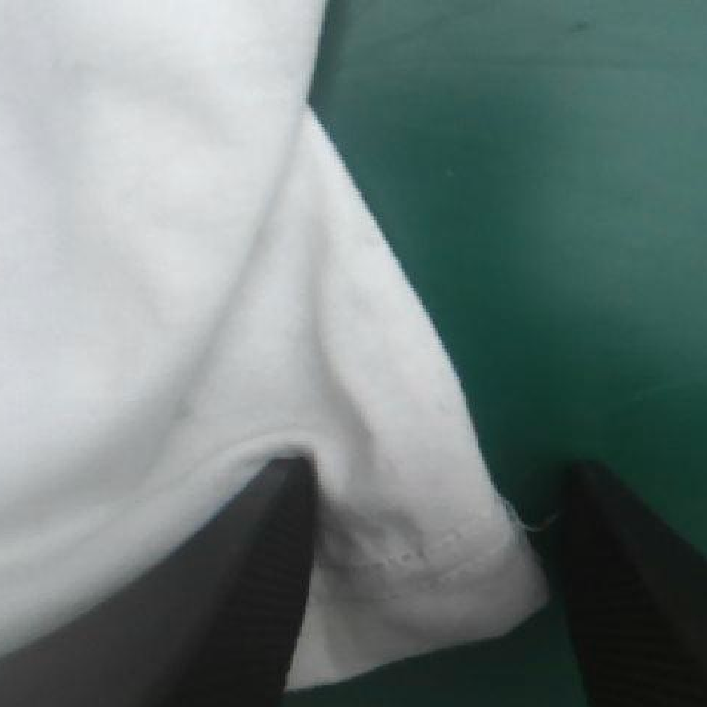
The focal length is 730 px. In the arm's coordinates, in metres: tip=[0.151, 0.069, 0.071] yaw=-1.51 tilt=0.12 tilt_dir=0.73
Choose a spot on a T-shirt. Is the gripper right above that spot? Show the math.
T-shirt: pixel (136, 265)
Spot straight below the gripper: (436, 511)
Gap right in the picture ≈ -0.043 m
Gap up in the picture ≈ 0.043 m
Picture right, in the arm's axes = (cos(yaw), sin(yaw)) = (cos(-1.51), sin(-1.51)) = (0.061, -0.998)
Picture up, in the arm's axes = (-sin(yaw), cos(yaw)) = (0.998, 0.061)
Move = gap right × picture right + gap up × picture up = -0.043 × (0.061, -0.998) + 0.043 × (0.998, 0.061) = (0.040, 0.046) m
Target = tip + move = (0.151, 0.069) + (0.040, 0.046) = (0.191, 0.115) m
Length of the move = √(0.040² + 0.046²) = 0.061 m
Lined up (within 0.02 m)? 0.061 ≥ 0.02, so no
